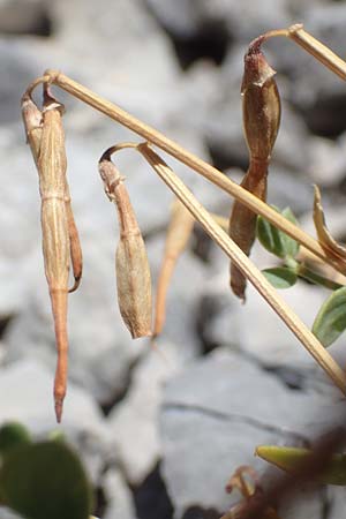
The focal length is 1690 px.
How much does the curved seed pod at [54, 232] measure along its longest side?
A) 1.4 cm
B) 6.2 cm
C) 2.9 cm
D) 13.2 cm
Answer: C
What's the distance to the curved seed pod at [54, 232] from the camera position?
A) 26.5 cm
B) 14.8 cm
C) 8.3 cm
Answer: B
